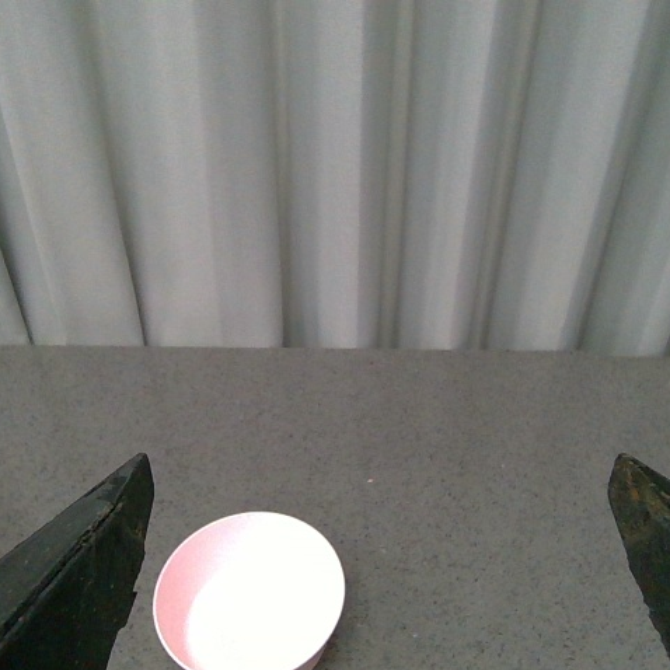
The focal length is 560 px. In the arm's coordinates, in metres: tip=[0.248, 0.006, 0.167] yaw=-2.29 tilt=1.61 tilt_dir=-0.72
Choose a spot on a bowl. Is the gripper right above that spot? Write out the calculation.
Bowl: pixel (250, 592)
Spot straight below the gripper: below the image
Gap right in the image ≈ -0.070 m
Gap up in the image ≈ 0.200 m
Image right, in the arm's axes = (cos(yaw), sin(yaw)) = (cos(-2.29), sin(-2.29)) = (-0.659, -0.752)
Image up, in the arm's axes = (-sin(yaw), cos(yaw)) = (0.752, -0.659)
Move = gap right × image right + gap up × image up = -0.070 × (-0.659, -0.752) + 0.200 × (0.752, -0.659) = (0.197, -0.079) m
Goal = tip + move = (0.248, 0.006) + (0.197, -0.079) = (0.445, -0.073) m
Length of the move = √(0.197² + (-0.079)²) = 0.212 m
Lined up (within 0.02 m)? 0.212 ≥ 0.02, so no
